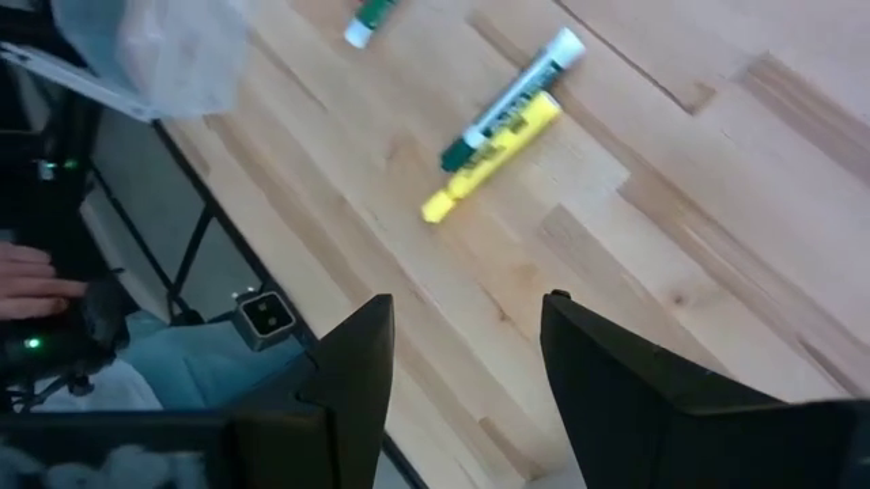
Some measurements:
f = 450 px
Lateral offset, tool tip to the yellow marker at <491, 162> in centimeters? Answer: Right 2.9cm
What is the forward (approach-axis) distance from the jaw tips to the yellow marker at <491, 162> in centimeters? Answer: About 20.6cm
